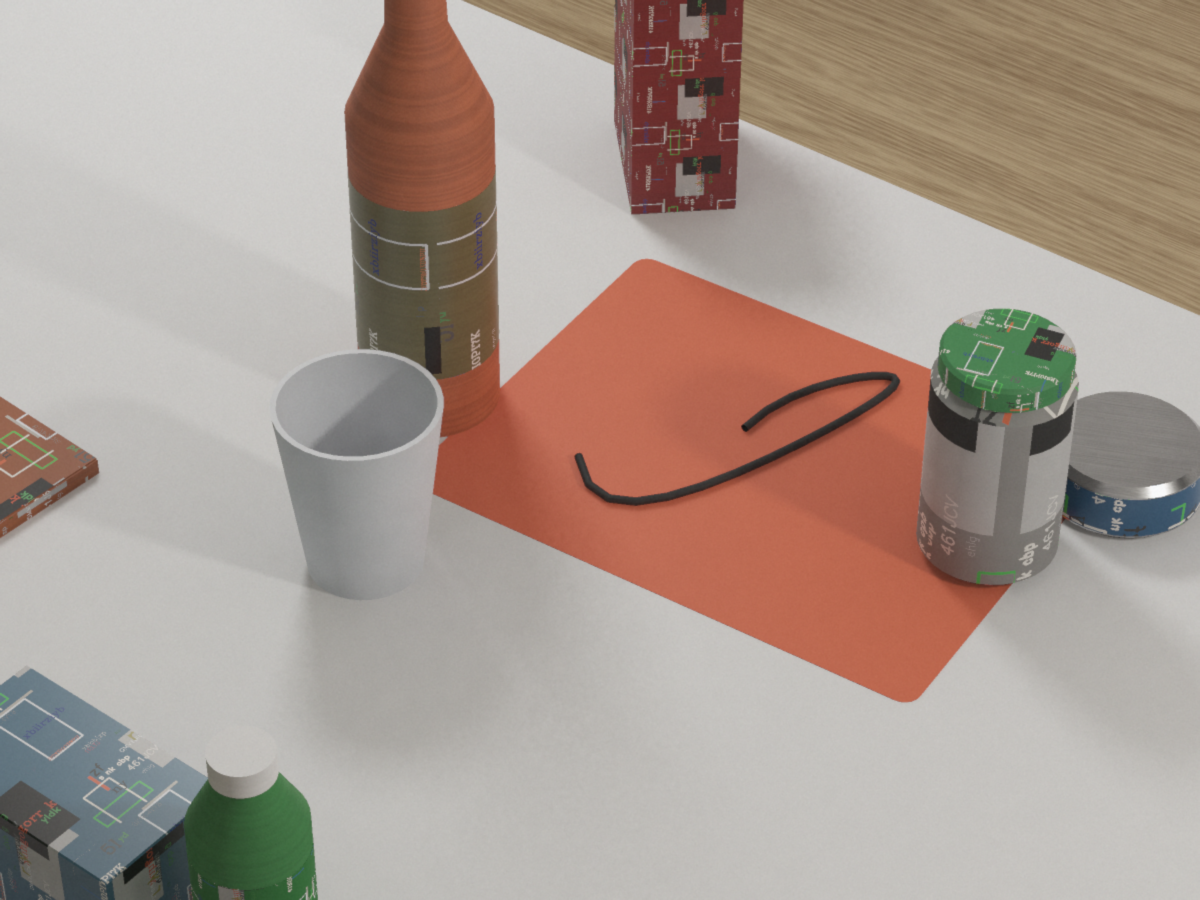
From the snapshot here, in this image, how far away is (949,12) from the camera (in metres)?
3.363

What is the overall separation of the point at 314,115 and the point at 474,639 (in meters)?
0.468

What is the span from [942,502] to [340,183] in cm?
47.1

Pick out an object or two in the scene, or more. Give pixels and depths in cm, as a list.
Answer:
- can (1132,466): 166.0 cm
- bottle (249,825): 136.2 cm

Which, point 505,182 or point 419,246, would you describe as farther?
point 505,182

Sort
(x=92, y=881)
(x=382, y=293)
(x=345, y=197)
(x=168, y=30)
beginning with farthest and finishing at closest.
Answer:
(x=168, y=30)
(x=345, y=197)
(x=382, y=293)
(x=92, y=881)

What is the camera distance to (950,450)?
1.592m

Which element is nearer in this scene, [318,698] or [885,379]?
[318,698]

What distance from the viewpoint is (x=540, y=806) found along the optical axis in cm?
152.6

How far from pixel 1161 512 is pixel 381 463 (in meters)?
0.405

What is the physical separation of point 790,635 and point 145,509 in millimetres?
345

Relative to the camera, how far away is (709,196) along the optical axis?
6.161 ft

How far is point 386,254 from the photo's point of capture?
1653 mm

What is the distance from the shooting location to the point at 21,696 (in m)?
1.491

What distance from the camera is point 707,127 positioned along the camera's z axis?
184.6 centimetres

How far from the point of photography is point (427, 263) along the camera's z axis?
165.2 centimetres

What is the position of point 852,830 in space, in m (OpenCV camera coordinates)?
(0.118, 0.178, 1.515)

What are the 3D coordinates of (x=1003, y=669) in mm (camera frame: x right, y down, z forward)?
(199, 108, 1597)
